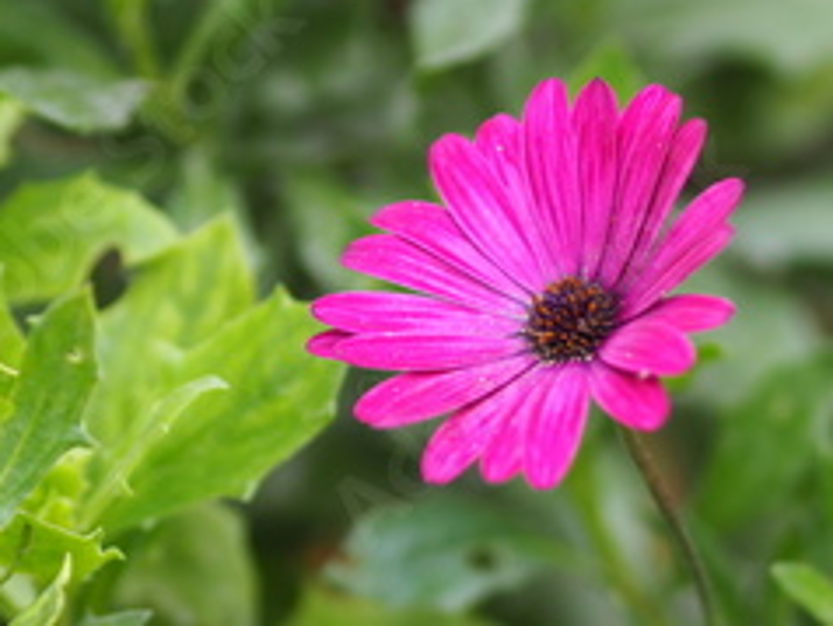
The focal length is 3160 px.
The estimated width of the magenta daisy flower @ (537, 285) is 5 cm.
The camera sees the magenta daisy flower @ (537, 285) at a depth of 40 cm.
